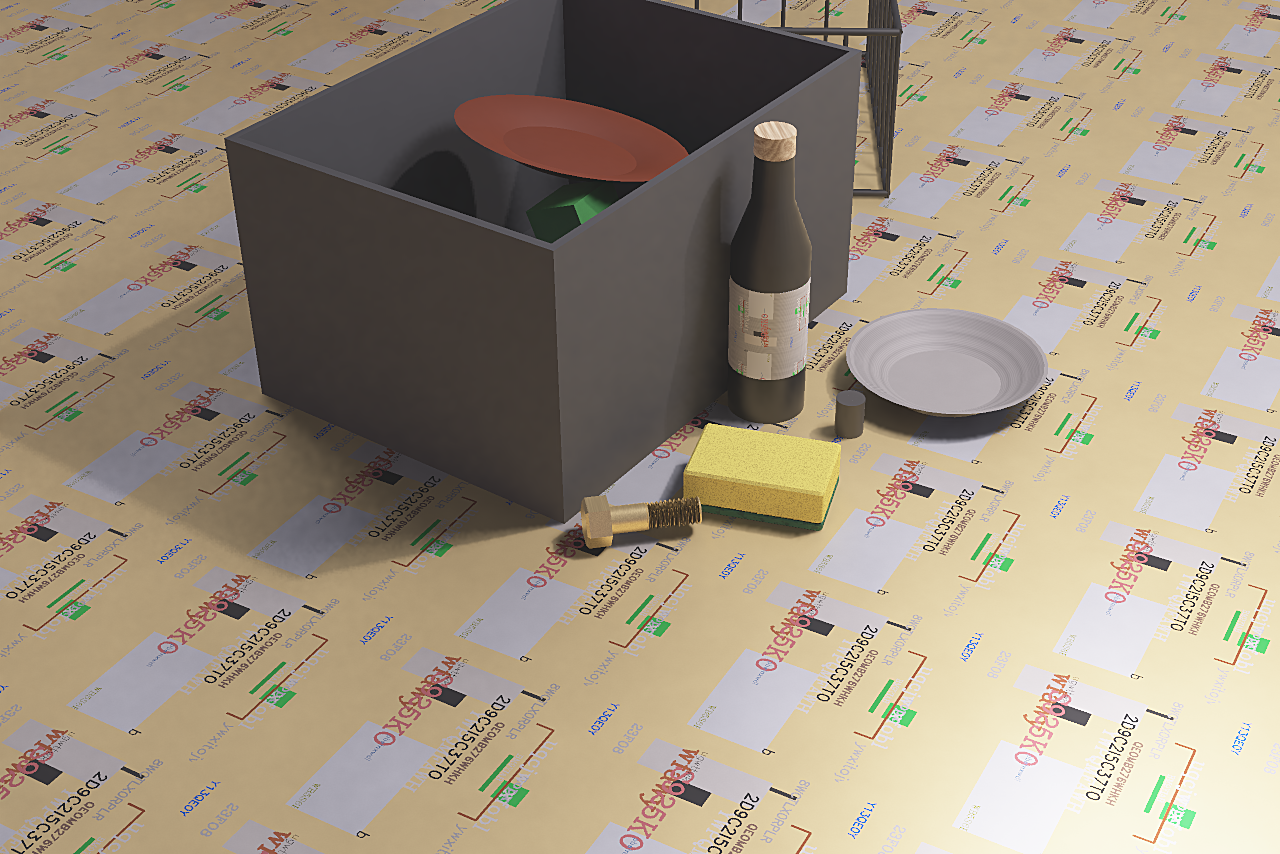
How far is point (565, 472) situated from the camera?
4.188ft

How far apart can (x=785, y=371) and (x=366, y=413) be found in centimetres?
31.7

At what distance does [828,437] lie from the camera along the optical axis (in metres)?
1.386

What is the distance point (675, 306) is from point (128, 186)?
67.8 centimetres

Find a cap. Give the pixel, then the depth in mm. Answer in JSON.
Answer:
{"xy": [849, 414], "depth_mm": 1371}

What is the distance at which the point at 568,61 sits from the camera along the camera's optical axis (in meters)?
1.621

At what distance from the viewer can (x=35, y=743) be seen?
1119 millimetres

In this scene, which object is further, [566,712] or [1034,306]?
[1034,306]

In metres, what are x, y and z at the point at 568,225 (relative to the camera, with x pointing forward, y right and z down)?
(1.382, -0.054, -0.152)

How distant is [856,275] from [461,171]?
35.3 cm

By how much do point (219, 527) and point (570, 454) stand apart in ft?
0.843

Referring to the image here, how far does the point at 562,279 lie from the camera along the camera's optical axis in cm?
119.5

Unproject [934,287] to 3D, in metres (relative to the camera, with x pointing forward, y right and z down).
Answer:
(1.573, 0.254, -0.120)

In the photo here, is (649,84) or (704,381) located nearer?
(704,381)

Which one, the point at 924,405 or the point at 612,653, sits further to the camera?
the point at 924,405

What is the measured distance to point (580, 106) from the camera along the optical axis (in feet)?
5.018

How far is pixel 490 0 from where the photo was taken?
2142 millimetres

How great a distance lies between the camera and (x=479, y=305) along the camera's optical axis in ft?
4.074

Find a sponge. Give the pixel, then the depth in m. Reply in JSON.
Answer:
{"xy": [763, 476], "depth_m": 1.287}
